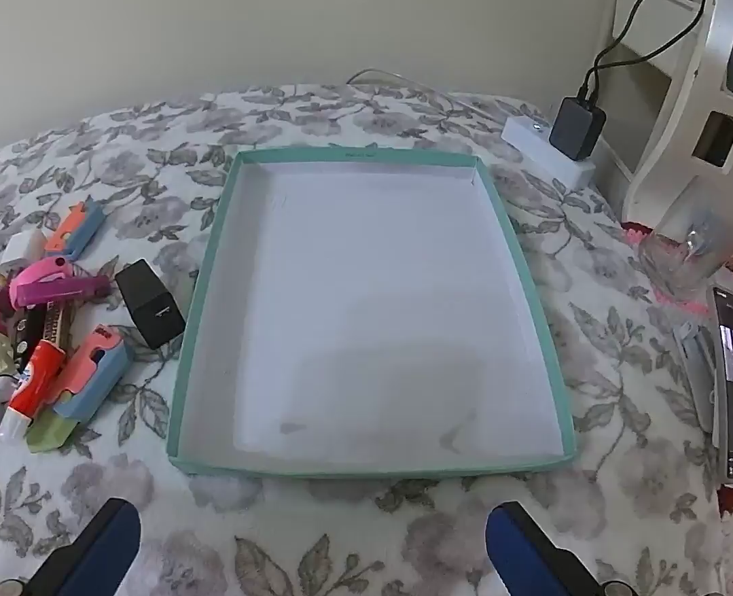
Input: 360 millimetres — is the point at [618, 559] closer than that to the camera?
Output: yes
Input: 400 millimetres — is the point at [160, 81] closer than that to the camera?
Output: no
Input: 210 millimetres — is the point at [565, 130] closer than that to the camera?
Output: no
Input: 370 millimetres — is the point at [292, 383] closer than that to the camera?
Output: yes
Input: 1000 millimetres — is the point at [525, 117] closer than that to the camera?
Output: yes
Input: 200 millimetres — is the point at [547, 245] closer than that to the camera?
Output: no
